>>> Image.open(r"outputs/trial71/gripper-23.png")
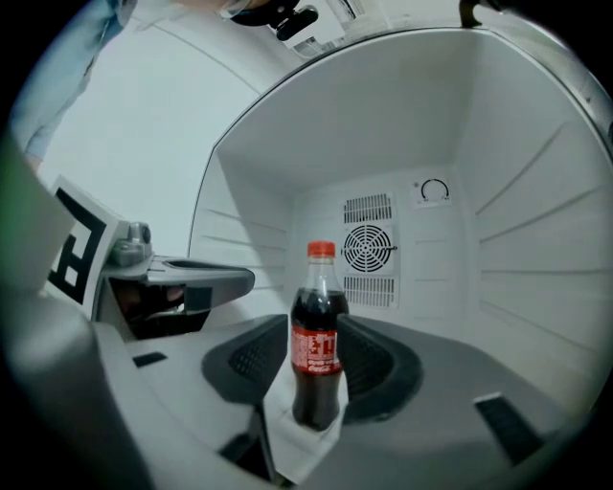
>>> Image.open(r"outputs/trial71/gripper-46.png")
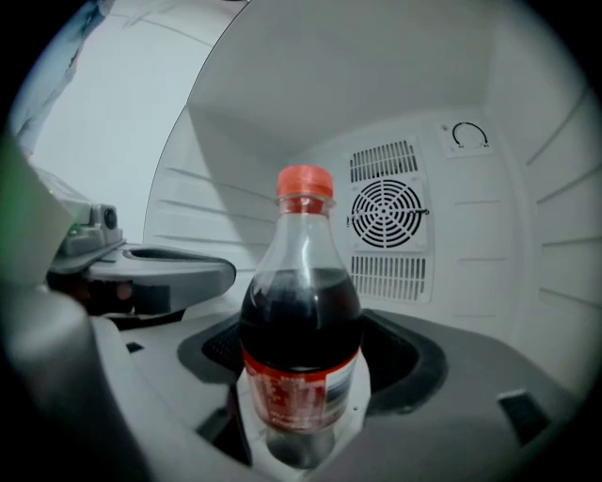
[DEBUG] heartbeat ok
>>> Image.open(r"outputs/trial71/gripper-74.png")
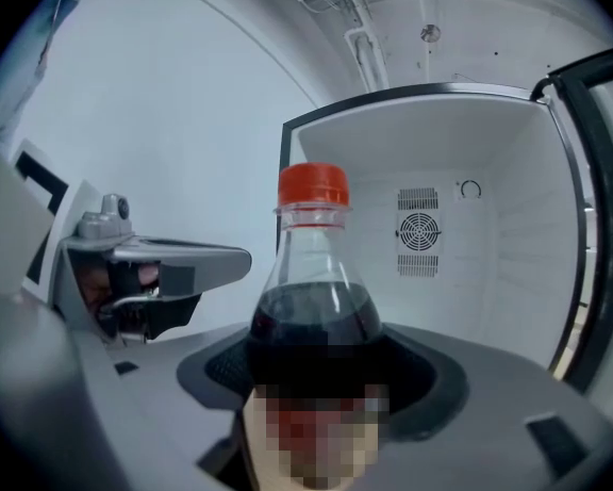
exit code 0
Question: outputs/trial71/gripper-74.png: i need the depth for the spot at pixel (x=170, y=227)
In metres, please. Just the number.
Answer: 0.410

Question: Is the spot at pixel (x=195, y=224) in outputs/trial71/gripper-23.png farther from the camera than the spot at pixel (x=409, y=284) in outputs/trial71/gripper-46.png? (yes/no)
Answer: Yes

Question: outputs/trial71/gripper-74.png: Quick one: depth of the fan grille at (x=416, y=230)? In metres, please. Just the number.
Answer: 0.302

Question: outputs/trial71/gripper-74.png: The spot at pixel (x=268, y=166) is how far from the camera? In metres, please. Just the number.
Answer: 0.739

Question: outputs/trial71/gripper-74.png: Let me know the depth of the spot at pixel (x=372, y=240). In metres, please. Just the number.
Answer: 0.360

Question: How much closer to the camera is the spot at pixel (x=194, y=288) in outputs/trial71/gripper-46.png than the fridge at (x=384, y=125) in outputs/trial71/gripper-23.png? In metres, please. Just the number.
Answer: 0.059

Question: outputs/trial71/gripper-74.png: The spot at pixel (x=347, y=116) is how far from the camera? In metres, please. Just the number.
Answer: 0.178

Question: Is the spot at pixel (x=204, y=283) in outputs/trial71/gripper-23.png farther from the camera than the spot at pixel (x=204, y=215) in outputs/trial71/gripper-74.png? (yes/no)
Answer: No

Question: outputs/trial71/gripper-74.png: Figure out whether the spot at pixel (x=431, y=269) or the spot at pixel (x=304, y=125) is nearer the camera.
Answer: spot at pixel (x=304, y=125)

